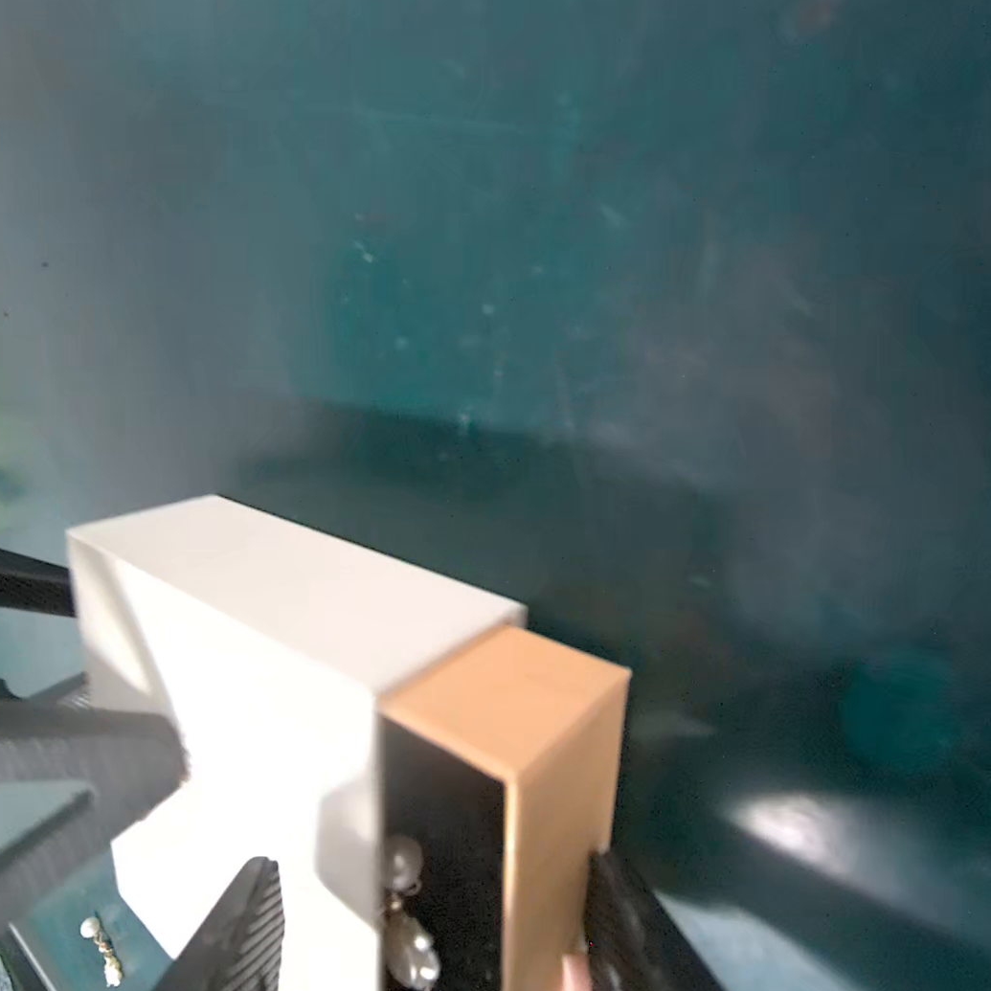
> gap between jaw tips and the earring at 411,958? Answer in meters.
0.007 m
